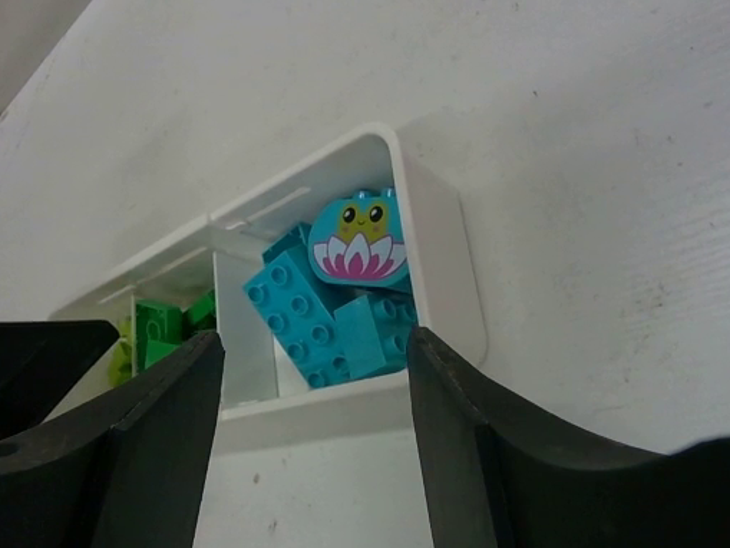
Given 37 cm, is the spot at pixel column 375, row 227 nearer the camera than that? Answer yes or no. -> yes
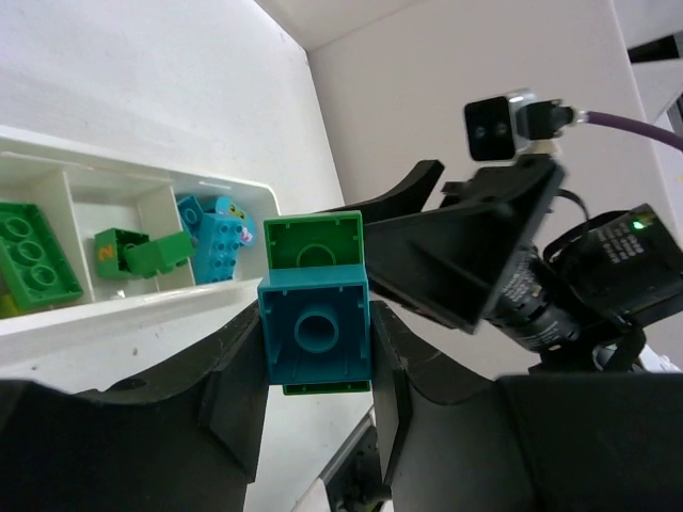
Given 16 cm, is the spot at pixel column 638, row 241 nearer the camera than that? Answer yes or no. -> no
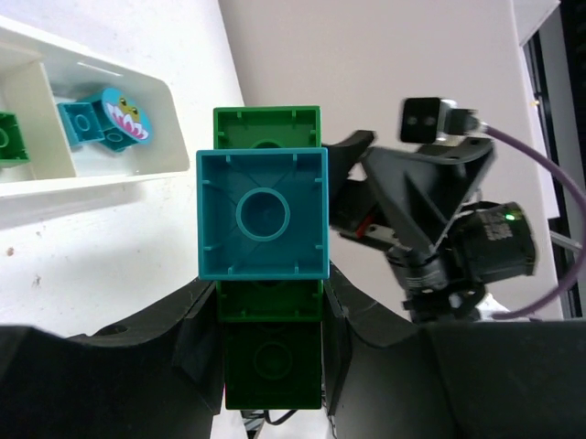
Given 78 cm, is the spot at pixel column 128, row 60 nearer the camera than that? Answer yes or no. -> yes
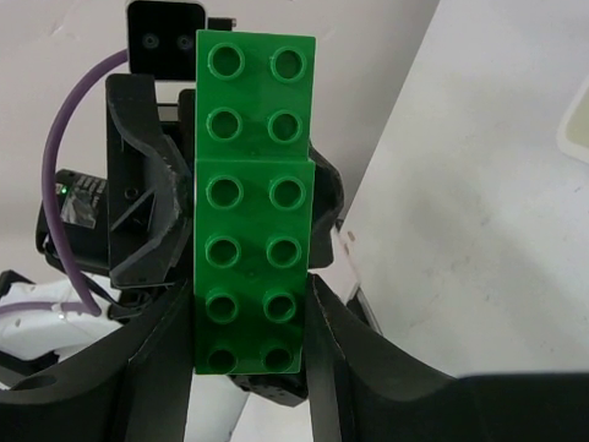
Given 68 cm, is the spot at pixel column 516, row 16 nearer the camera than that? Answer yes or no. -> yes
